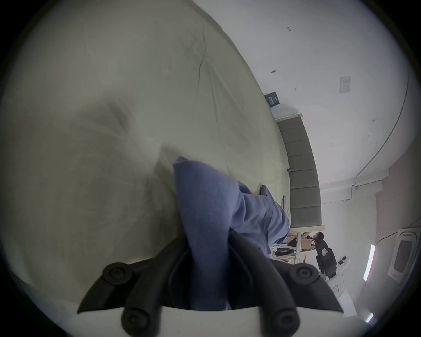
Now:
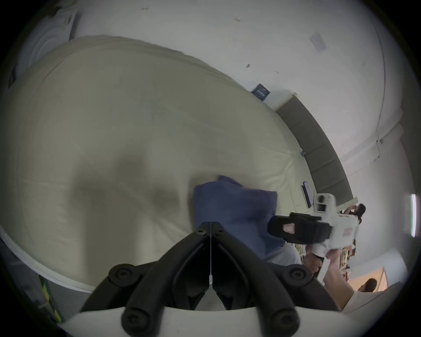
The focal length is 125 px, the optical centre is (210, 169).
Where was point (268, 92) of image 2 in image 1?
[278, 103]
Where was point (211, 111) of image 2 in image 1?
[242, 97]
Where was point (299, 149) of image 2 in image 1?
[287, 165]
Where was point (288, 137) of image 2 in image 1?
[282, 150]
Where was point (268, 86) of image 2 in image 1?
[280, 97]
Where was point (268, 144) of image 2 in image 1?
[271, 151]
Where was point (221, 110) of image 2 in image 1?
[249, 101]
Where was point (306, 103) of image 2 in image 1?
[306, 127]
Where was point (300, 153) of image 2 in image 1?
[287, 169]
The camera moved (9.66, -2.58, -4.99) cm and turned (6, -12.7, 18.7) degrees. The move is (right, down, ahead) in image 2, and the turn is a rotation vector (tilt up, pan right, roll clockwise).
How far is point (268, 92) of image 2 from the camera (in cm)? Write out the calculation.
Same point in image 1: (278, 103)
Lens distortion: too large to triangulate
Depth ≈ 107.1 cm
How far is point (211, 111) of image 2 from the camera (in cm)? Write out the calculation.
Same point in image 1: (242, 97)
Lens distortion: too large to triangulate
Depth ≈ 37.8 cm
